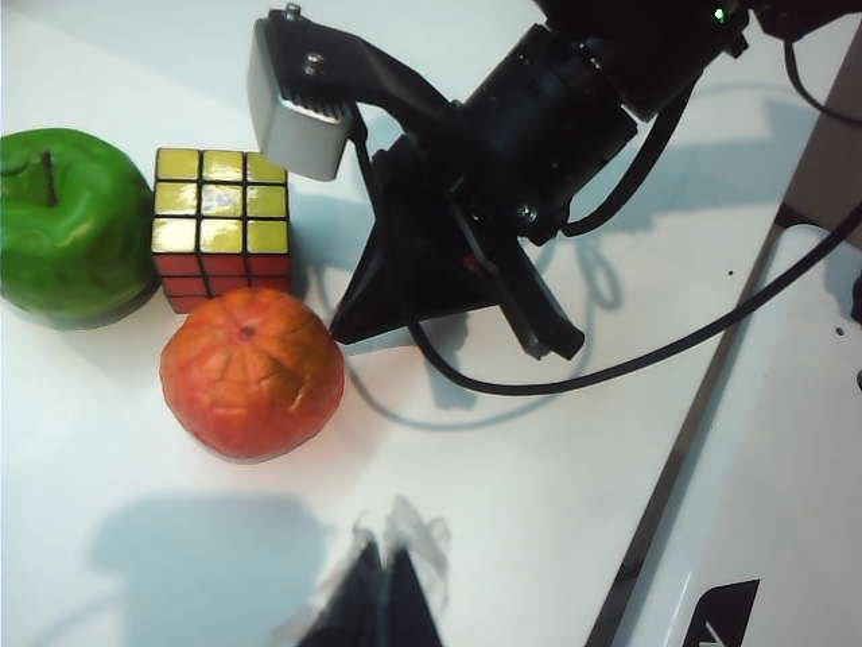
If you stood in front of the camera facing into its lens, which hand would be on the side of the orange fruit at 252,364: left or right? right
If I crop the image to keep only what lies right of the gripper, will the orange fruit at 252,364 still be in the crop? no
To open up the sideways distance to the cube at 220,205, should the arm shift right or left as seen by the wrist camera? right
